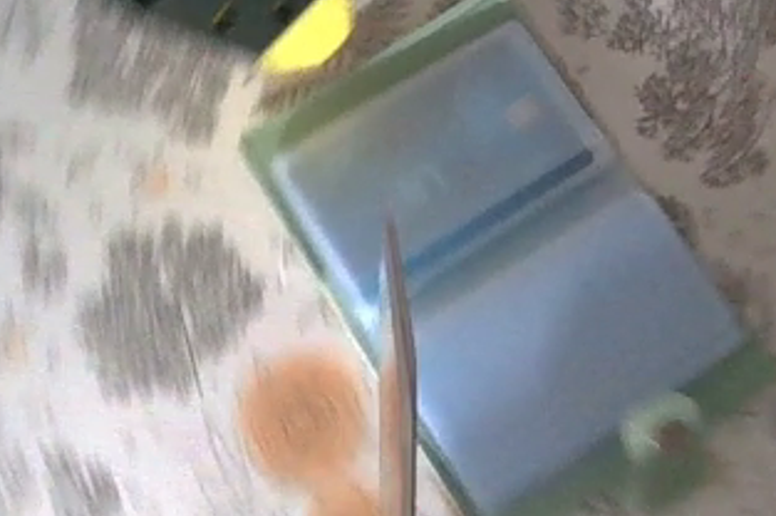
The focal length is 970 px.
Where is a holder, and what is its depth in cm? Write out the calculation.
Position in the image: (509, 266)
Edges: (382, 53), (660, 508)
Size in pixels = √((660 - 382)² + (508 - 53)²) = 533 px
Physical size ≈ 17.0 cm
Distance from the camera = focal length × physical size / size in pixels = 970 × 17.0 / 533 = 30.9 cm
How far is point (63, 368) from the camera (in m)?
0.318
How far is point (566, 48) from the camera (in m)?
0.328
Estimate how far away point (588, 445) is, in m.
0.285
